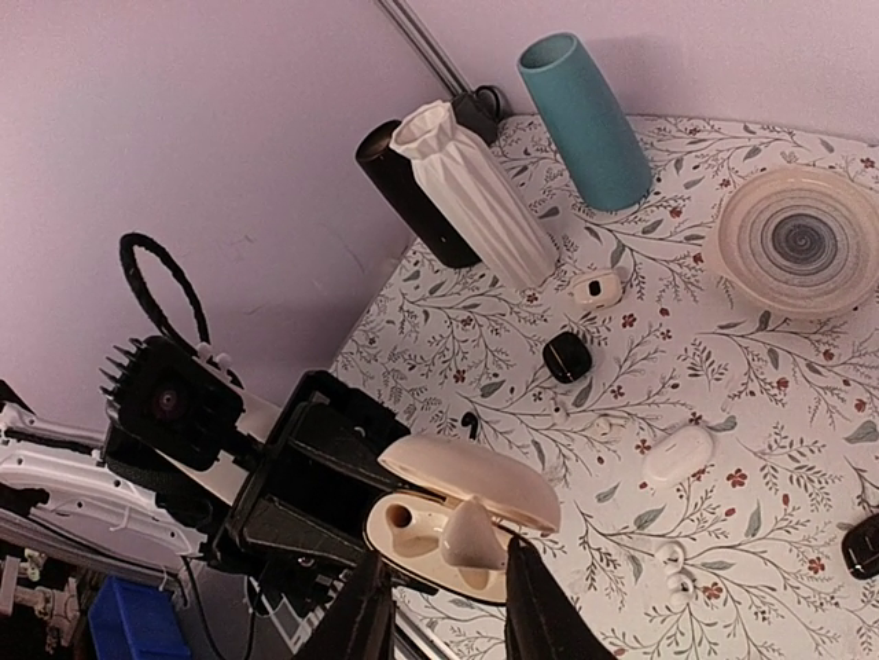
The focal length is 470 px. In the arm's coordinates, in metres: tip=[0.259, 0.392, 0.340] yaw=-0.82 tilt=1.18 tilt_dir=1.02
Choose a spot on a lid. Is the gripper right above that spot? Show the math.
Lid: pixel (459, 470)
Going straight down, the gripper lands at: (471, 571)
Gap right in the image: about -0.001 m
Gap up in the image: about 0.025 m
Image right, in the arm's axes = (cos(yaw), sin(yaw)) = (cos(-0.82), sin(-0.82)) = (0.682, -0.731)
Image up, in the arm's axes = (-sin(yaw), cos(yaw)) = (0.731, 0.682)
Move = gap right * image right + gap up * image up = -0.001 * (0.682, -0.731) + 0.025 * (0.731, 0.682) = (0.018, 0.018) m
Goal = tip + move = (0.259, 0.392) + (0.018, 0.018) = (0.277, 0.410) m
Distance to move = sqrt(0.018^2 + 0.018^2) = 0.025 m
Lined up (within 0.02 m)? 0.025 >= 0.02, so no
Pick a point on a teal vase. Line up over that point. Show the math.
Teal vase: pixel (578, 106)
Going straight down, the gripper lands at: (471, 571)
Gap right in the image: about 0.066 m
Gap up in the image: about 0.414 m
Image right, in the arm's axes = (cos(yaw), sin(yaw)) = (cos(-0.82), sin(-0.82)) = (0.682, -0.731)
Image up, in the arm's axes = (-sin(yaw), cos(yaw)) = (0.731, 0.682)
Move = gap right * image right + gap up * image up = 0.066 * (0.682, -0.731) + 0.414 * (0.731, 0.682) = (0.348, 0.234) m
Goal = tip + move = (0.259, 0.392) + (0.348, 0.234) = (0.607, 0.626) m
Distance to move = sqrt(0.348^2 + 0.234^2) = 0.419 m
Lined up before moving (within 0.02 m)? 0.419 >= 0.02, so no
